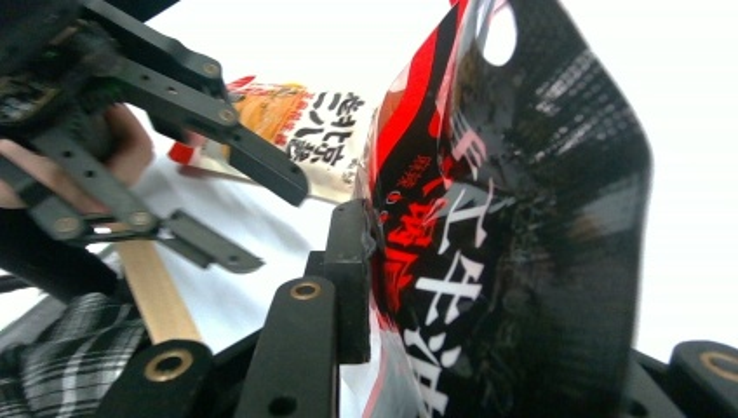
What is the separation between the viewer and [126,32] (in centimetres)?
15.5

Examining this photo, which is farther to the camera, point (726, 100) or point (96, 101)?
point (726, 100)

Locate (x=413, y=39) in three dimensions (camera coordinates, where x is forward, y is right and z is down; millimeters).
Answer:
(278, 33, -125)

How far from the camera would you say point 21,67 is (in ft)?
0.452

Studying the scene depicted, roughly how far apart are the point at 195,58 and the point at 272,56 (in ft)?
0.524

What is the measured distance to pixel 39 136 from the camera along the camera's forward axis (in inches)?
5.43

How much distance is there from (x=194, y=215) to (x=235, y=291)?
68mm

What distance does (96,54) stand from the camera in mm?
148

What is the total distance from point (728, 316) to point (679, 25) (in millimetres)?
174

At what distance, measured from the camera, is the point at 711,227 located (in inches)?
6.35

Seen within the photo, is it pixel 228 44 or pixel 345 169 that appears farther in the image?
pixel 228 44

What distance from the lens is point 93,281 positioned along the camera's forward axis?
477 millimetres

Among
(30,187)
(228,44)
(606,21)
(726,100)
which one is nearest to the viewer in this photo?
(30,187)

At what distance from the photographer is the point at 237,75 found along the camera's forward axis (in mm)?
310

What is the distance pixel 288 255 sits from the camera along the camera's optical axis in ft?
0.691

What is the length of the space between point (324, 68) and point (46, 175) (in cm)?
19.3

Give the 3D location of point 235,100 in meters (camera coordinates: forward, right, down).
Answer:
(0.262, -0.092, -0.075)
